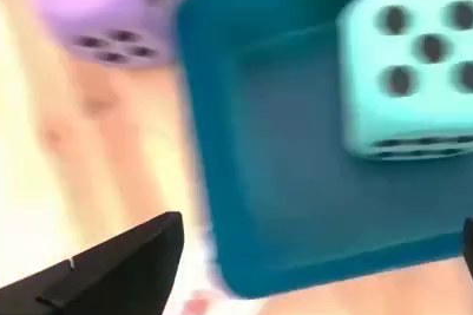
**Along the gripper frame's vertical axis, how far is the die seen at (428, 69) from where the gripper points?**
0.035 meters up

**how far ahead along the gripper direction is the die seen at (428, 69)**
About 0.090 meters

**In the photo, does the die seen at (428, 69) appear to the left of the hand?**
No

